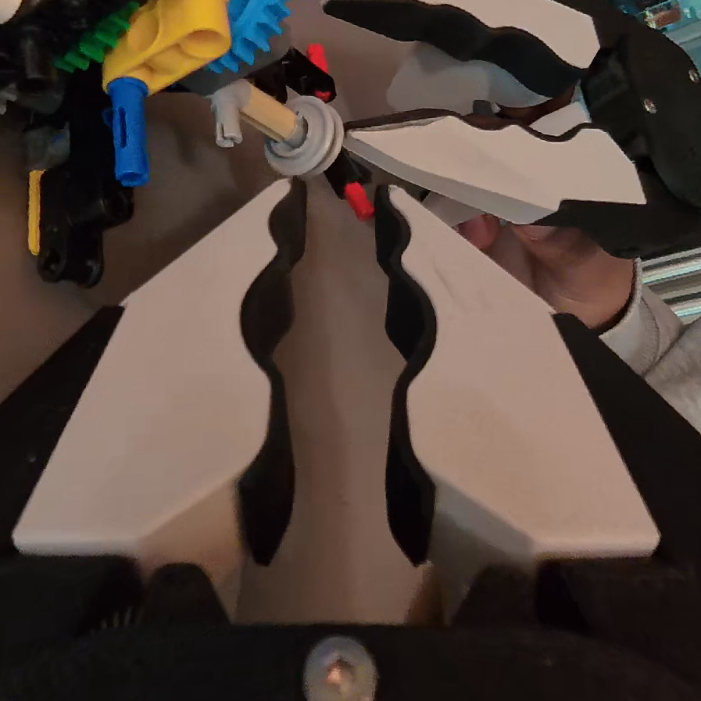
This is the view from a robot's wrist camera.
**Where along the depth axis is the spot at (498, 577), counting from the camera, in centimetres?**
Around 7 centimetres

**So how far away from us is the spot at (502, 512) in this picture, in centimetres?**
Around 7 centimetres

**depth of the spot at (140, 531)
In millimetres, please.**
Around 68 millimetres

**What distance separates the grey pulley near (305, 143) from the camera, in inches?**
Around 5 inches

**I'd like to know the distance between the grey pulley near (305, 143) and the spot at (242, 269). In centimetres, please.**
Around 5 centimetres

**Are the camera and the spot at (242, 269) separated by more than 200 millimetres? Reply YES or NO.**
NO

